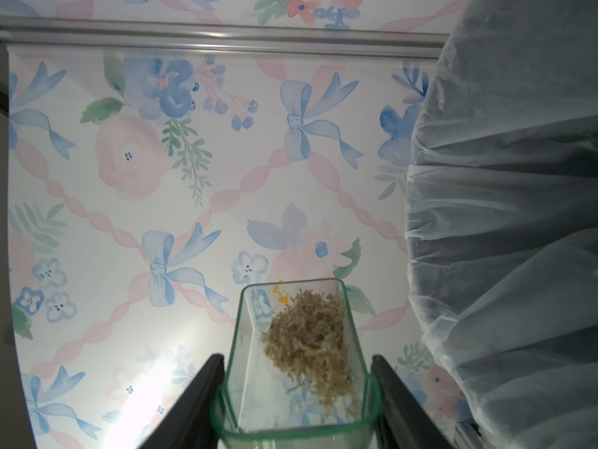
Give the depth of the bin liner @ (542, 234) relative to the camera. Around 193 mm.
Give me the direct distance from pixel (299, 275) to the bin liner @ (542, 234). Around 383 mm.
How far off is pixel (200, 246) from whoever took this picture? Around 502 mm.
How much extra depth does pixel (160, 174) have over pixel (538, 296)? Around 327 mm.
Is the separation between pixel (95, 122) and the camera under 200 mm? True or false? False.
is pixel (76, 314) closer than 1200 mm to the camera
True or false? True.
